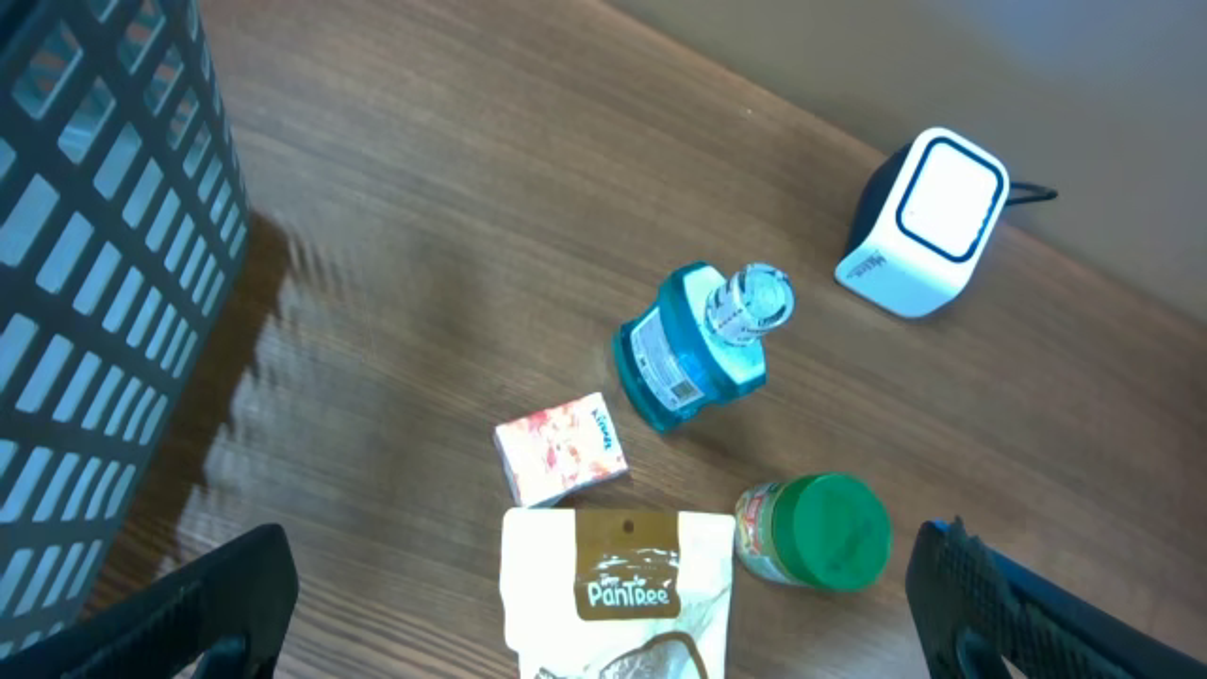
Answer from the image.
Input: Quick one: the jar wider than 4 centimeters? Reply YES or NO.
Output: YES
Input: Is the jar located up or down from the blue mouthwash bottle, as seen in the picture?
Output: down
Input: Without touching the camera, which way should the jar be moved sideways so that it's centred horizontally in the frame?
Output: left
